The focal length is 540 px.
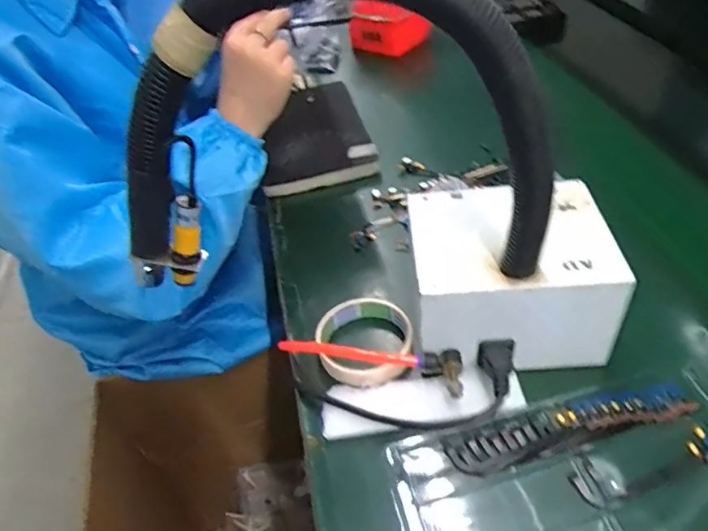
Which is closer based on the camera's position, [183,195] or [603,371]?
[183,195]

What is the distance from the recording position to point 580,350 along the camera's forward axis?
43.6cm

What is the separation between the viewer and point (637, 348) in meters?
0.454

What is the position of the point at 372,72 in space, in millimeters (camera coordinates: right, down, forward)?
(33, -347, 965)

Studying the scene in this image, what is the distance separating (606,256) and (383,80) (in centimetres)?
68.0

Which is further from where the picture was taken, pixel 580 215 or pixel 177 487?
pixel 177 487

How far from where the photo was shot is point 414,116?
1038 mm

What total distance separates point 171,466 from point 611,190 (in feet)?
2.575

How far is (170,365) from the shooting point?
0.699 metres

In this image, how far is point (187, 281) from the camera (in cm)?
39.8

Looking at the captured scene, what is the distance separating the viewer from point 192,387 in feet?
2.821

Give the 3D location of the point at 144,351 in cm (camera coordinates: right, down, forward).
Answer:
(-27.1, 11.2, 69.4)

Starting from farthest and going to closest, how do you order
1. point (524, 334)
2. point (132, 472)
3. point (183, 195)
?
point (132, 472) > point (524, 334) > point (183, 195)

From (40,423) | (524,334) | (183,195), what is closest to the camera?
(183,195)

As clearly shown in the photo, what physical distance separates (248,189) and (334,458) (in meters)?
0.263

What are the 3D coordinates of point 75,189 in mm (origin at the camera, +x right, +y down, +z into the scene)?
(-259, -71, 500)

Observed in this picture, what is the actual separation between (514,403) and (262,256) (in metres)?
0.442

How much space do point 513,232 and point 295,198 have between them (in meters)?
0.370

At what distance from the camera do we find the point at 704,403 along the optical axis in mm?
417

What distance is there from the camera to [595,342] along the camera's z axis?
0.429 m

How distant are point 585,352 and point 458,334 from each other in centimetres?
10.7

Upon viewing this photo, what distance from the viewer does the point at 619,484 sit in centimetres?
38.1

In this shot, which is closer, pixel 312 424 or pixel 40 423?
pixel 312 424
